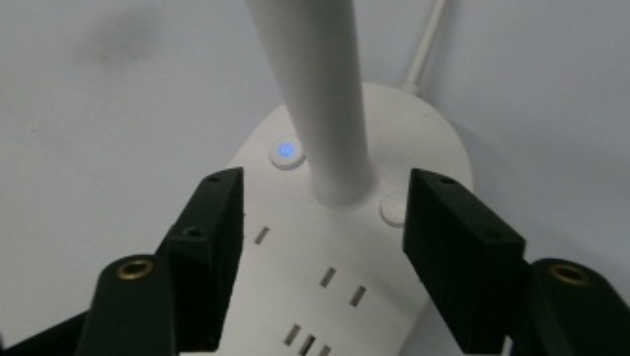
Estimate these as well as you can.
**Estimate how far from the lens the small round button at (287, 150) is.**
Relative to the camera, the small round button at (287, 150) sits at a depth of 0.174 m.

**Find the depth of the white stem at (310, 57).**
The white stem at (310, 57) is at a depth of 0.090 m.

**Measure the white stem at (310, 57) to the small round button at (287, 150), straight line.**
The distance separating the white stem at (310, 57) and the small round button at (287, 150) is roughly 0.086 m.

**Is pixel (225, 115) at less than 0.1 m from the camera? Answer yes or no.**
No.

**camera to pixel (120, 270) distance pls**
Seen from the camera, pixel (120, 270) lies at a depth of 0.065 m.

